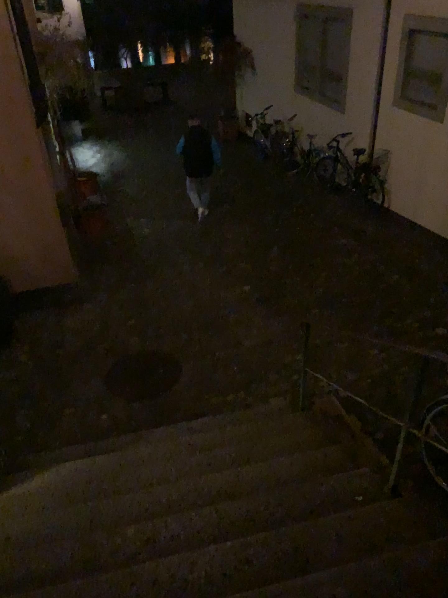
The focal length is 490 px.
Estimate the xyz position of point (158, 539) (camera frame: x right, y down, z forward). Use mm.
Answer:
(-301, 1156, 2314)

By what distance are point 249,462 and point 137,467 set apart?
2.44ft

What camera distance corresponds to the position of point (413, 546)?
6.57 ft

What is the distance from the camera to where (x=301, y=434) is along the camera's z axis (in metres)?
3.36

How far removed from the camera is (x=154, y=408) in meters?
4.18

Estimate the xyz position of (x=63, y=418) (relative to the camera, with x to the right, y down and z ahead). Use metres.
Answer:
(-1.34, 1.05, 4.13)

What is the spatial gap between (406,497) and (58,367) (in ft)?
11.1

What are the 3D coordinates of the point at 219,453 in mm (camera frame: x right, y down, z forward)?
(-24, 1047, 3225)

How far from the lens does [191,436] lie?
3594 millimetres

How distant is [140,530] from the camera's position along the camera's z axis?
95.4 inches

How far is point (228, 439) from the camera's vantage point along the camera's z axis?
346 cm

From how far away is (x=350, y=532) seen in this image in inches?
85.0

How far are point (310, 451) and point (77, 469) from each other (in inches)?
61.4

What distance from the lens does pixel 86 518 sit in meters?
2.63

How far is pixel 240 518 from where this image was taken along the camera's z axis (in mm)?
2408
